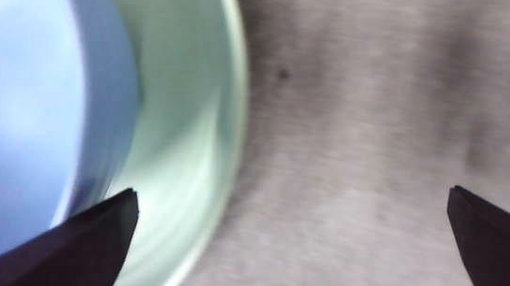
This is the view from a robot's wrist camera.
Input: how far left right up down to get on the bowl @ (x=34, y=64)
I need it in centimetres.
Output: 10.1 centimeters left / 2.6 centimeters up
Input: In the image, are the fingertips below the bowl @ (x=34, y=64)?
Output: yes
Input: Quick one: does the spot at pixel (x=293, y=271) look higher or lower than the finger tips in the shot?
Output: lower
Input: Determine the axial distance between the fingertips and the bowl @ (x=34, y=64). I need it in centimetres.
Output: 5.4 centimeters
